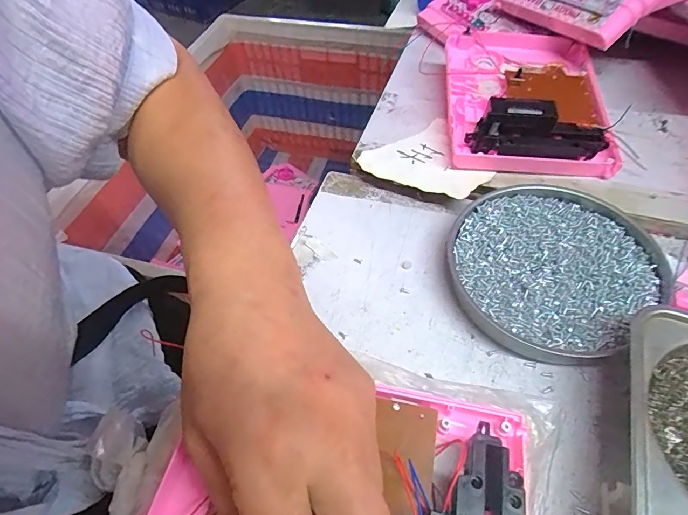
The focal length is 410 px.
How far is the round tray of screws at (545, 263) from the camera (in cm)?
28.9
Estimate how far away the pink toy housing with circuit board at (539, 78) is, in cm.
36.3
